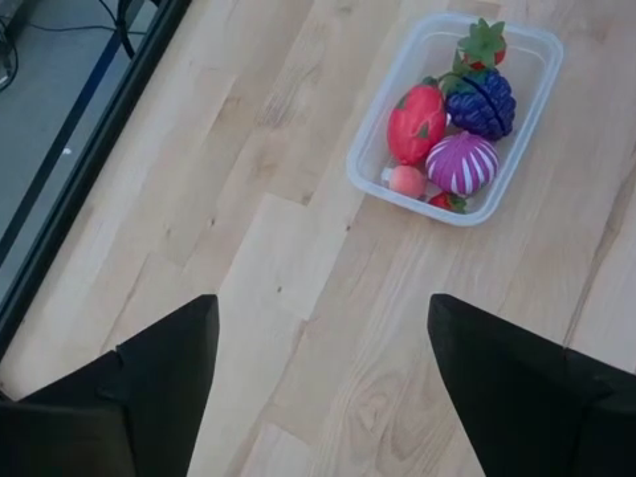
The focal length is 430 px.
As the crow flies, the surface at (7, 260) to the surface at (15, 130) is 59 centimetres.
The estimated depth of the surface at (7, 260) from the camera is 162 centimetres.
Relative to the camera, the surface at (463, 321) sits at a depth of 9 centimetres.
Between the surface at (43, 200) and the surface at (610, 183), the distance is 186 centimetres.
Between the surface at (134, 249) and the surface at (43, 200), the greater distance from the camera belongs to the surface at (43, 200).
